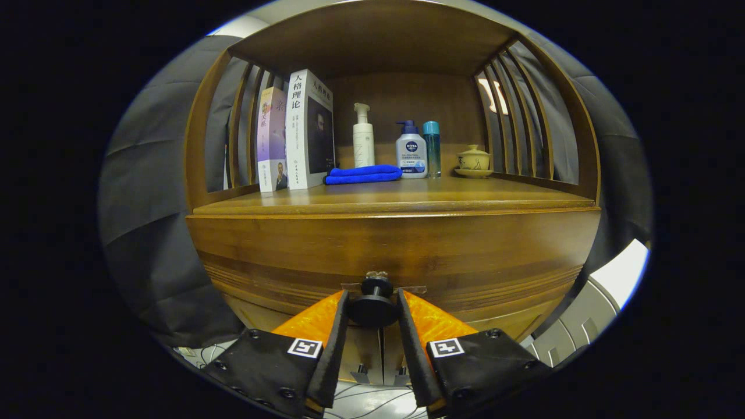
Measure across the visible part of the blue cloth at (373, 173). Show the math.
True size ≈ 13.4 cm
Edge pixels: (326, 176), (402, 172)
Size in the image = √((402 − 326)² + (176 − 172)²) = 76 px
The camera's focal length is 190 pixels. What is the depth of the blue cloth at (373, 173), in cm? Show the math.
Depth = focal length × true size / size in the image = 190 × 13.4 / 76 = 33.5 cm
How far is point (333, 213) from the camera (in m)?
0.15
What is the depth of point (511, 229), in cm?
13.5
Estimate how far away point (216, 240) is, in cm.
17.4
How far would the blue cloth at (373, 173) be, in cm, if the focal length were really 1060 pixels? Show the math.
Depth = focal length × true size / size in the image = 1060 × 13.4 / 76 = 186.9 cm
